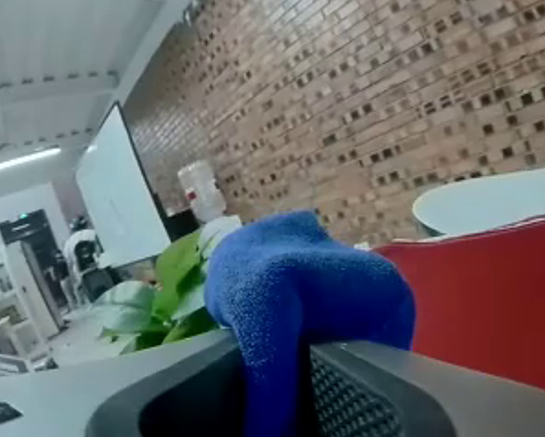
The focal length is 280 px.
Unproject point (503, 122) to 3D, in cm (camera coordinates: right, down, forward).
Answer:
(102.8, -40.5, 96.5)

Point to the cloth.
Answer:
(292,316)

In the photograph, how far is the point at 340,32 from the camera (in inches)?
49.87

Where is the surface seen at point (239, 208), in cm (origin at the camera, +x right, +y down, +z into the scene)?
(-27.6, -8.2, 229.2)

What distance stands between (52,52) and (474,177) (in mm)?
3768

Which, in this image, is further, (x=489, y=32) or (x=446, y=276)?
(x=489, y=32)

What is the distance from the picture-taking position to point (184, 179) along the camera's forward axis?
2123 millimetres

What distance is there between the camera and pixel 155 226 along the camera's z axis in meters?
1.582

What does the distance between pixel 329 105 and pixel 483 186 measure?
2.975 ft

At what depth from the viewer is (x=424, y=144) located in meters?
1.229

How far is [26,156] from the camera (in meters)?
3.117

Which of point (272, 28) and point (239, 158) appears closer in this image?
point (272, 28)

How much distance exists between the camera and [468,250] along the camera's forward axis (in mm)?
391

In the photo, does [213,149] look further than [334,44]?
Yes

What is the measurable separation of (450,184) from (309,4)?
1.242m

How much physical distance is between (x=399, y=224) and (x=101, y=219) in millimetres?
2267

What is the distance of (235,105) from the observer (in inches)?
75.68

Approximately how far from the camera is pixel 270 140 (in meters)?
1.840
